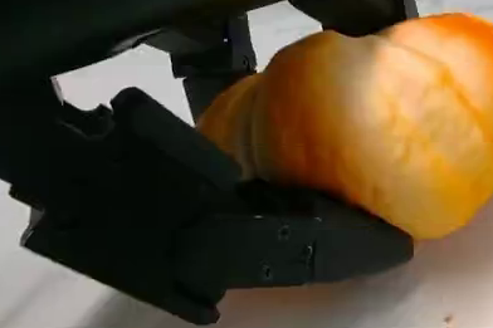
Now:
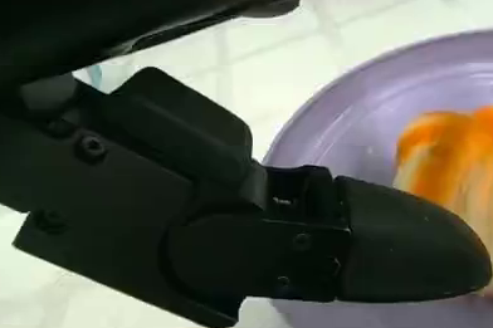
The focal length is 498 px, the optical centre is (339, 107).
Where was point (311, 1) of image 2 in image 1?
out of view
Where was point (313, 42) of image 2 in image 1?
out of view
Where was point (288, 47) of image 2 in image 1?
out of view
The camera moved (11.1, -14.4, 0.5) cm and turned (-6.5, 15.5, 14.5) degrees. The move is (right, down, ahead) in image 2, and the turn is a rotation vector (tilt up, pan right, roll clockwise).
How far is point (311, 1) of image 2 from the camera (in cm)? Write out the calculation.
Match in image 1: out of view, so can't triangulate
Depth ≈ 44.8 cm
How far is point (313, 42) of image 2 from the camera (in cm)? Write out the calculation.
Match in image 1: out of view, so can't triangulate
Depth ≈ 38.6 cm
